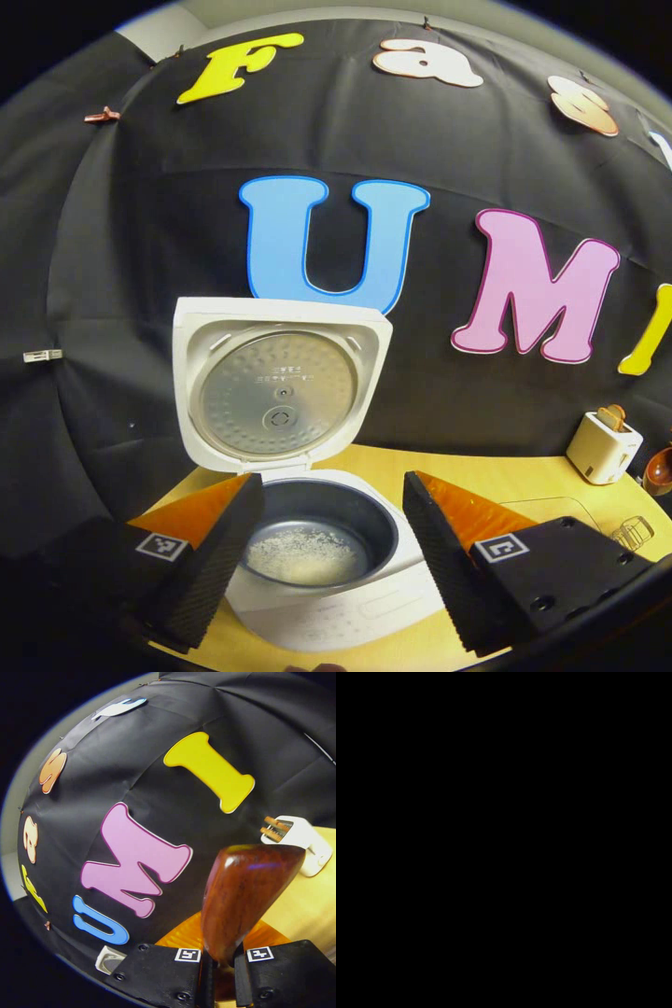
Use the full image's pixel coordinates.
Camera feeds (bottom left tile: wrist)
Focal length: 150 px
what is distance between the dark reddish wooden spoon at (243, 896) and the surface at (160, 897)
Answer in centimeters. Taking depth into account, the dark reddish wooden spoon at (243, 896) and the surface at (160, 897) are 49.0 cm apart.
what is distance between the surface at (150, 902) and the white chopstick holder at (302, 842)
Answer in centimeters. Taking depth into account, the surface at (150, 902) and the white chopstick holder at (302, 842) are 52.4 cm apart.
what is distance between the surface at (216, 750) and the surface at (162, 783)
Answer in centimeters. Taking depth into account, the surface at (216, 750) and the surface at (162, 783) are 20.4 cm apart.
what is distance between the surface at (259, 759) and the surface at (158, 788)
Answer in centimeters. Taking depth into account, the surface at (259, 759) and the surface at (158, 788) are 35.2 cm apart.
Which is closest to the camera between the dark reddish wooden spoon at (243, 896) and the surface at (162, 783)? Comparing the dark reddish wooden spoon at (243, 896) and the surface at (162, 783), the smaller distance from the camera belongs to the dark reddish wooden spoon at (243, 896).
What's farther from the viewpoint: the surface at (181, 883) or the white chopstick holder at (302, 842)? In this photo, of the surface at (181, 883) and the white chopstick holder at (302, 842), the more distant one is the surface at (181, 883).
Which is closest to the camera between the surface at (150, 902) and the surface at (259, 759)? Of the surface at (150, 902) and the surface at (259, 759), the shallower in depth is the surface at (259, 759).
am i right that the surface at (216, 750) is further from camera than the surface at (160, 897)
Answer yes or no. No
